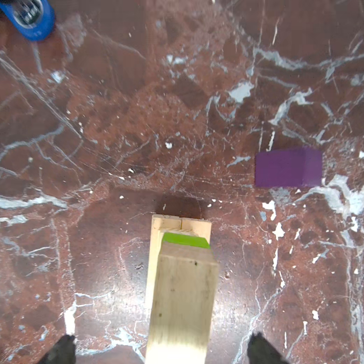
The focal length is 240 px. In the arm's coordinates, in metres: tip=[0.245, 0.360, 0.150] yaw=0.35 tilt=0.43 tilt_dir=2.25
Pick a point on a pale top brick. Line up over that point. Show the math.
Pale top brick: pixel (181, 309)
Spot straight below the gripper: (162, 319)
Offset right in the picture ≈ 0.009 m
Offset up in the picture ≈ 0.005 m
Picture right, in the arm's axes = (cos(yaw), sin(yaw)) = (cos(0.35), sin(0.35)) = (0.939, 0.343)
Picture up, in the arm's axes = (-sin(yaw), cos(yaw)) = (-0.343, 0.939)
Move = offset right * picture right + offset up * picture up = 0.009 * (0.939, 0.343) + 0.005 * (-0.343, 0.939) = (0.007, 0.008) m
New position = tip + move = (0.245, 0.360) + (0.007, 0.008) = (0.252, 0.368) m
Distance to move = sqrt(0.007^2 + 0.008^2) = 0.011 m
Lined up to begin with (within 0.02 m)? 0.011 < 0.02, so yes
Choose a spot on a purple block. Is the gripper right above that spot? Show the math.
Purple block: pixel (288, 168)
Spot straight below the gripper: (162, 319)
Offset right in the picture ≈ 0.092 m
Offset up in the picture ≈ 0.078 m
Picture right, in the arm's axes = (cos(yaw), sin(yaw)) = (cos(0.35), sin(0.35)) = (0.939, 0.343)
Picture up, in the arm's axes = (-sin(yaw), cos(yaw)) = (-0.343, 0.939)
Move = offset right * picture right + offset up * picture up = 0.092 * (0.939, 0.343) + 0.078 * (-0.343, 0.939) = (0.060, 0.105) m
New position = tip + move = (0.245, 0.360) + (0.060, 0.105) = (0.305, 0.465) m
Distance to move = sqrt(0.060^2 + 0.105^2) = 0.121 m
Lined up (within 0.02 m)? 0.121 >= 0.02, so no
